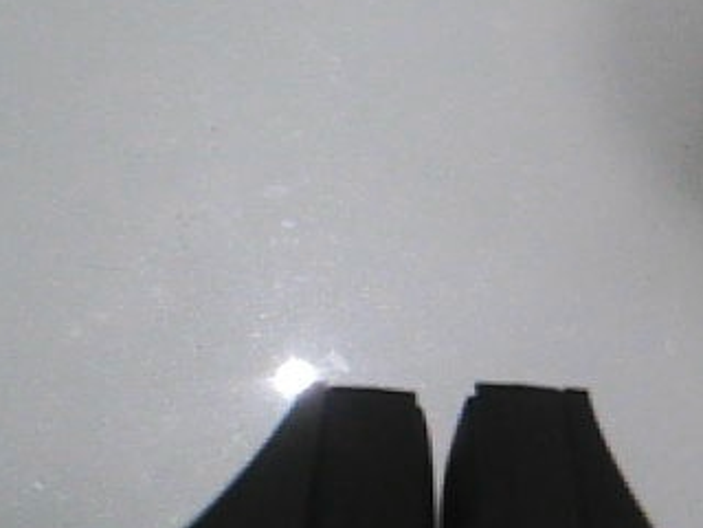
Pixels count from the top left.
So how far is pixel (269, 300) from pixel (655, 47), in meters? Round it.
0.21 meters

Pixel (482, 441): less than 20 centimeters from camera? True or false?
true

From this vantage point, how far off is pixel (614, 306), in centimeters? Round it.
36 centimeters

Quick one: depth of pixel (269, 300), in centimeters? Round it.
36 centimeters

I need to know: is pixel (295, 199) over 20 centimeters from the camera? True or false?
true

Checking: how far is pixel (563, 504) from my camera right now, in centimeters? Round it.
9 centimeters

